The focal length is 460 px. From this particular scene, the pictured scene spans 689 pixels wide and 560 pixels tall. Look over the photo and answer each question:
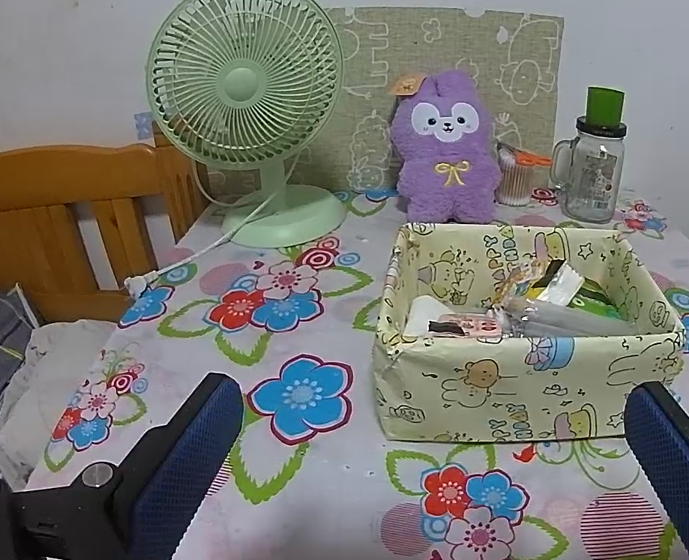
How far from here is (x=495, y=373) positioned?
9.74 inches

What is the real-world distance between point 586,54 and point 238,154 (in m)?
0.525

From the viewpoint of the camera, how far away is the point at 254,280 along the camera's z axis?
0.508 metres

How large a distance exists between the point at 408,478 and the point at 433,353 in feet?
0.320

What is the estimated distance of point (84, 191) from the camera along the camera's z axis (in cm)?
71.4

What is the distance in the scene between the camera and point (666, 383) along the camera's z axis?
241mm

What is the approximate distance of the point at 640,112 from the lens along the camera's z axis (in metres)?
0.599

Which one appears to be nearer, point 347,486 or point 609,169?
point 347,486

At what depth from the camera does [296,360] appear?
392 millimetres

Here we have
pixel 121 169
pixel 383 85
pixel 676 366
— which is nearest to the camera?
pixel 676 366

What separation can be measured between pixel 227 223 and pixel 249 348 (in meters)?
0.250

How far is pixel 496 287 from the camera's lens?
381mm

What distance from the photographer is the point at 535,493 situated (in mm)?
255

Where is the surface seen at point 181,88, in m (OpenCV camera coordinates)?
(-0.179, -0.194, 0.433)

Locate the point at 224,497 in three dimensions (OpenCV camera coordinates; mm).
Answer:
(-85, 145, 280)

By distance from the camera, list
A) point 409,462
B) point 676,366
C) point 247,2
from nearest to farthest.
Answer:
point 676,366 < point 409,462 < point 247,2

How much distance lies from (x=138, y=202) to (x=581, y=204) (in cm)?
70.1

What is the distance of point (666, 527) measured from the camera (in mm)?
208

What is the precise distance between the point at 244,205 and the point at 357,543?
489 mm

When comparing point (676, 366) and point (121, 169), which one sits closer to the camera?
point (676, 366)

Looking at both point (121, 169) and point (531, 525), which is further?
point (121, 169)

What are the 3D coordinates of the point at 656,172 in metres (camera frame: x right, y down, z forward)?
(0.532, -0.182, 0.647)

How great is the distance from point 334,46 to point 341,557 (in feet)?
1.485
